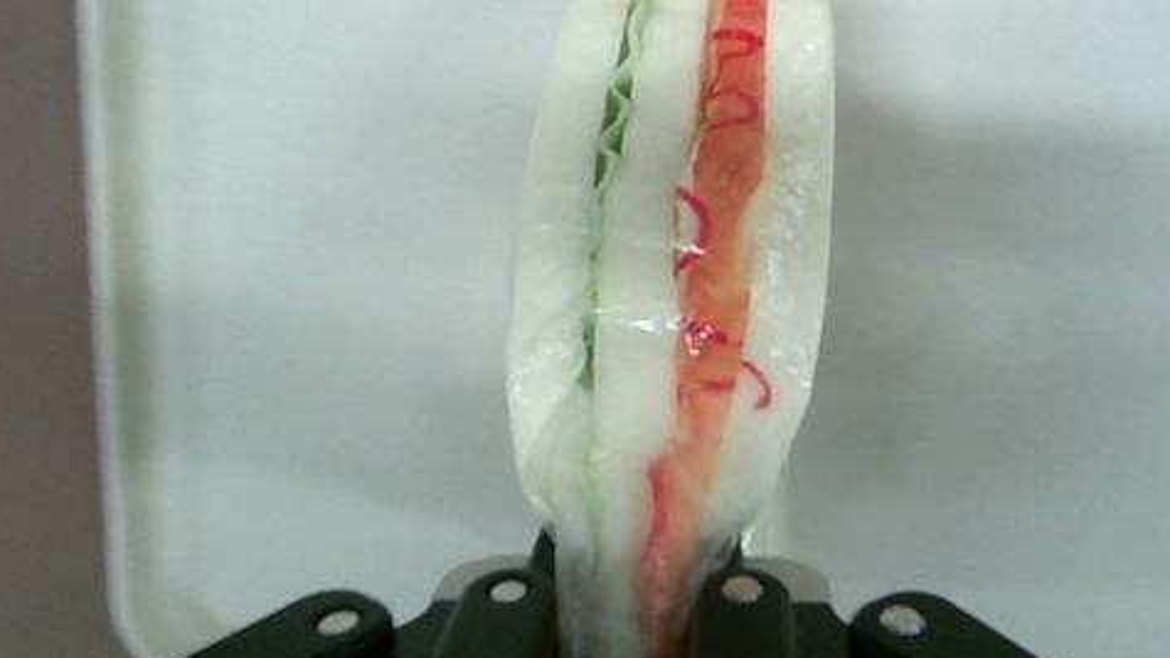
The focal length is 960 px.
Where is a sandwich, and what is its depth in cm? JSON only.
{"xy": [673, 348], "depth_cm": 13.7}
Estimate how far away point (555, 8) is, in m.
0.225
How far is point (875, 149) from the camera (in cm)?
23.2
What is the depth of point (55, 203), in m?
0.241
